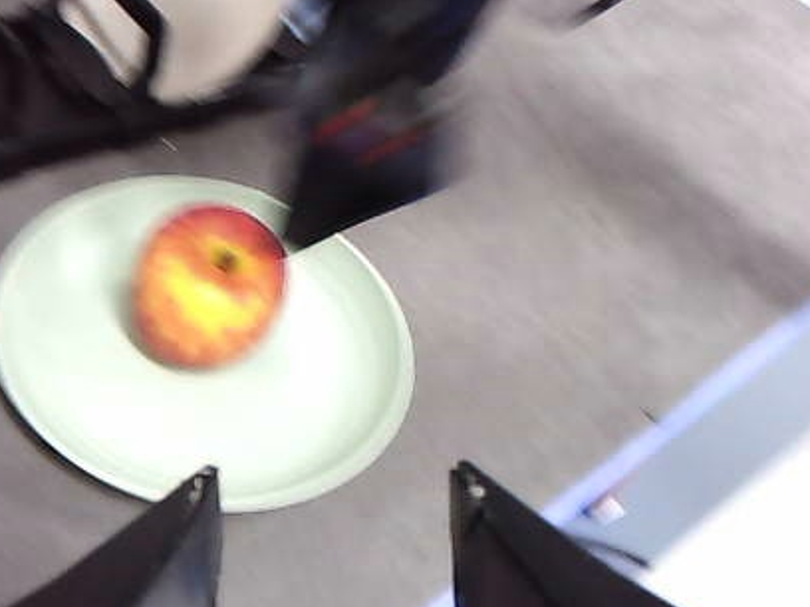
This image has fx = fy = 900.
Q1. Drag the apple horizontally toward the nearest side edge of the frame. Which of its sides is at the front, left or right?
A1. left

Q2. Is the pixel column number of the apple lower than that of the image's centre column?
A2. yes

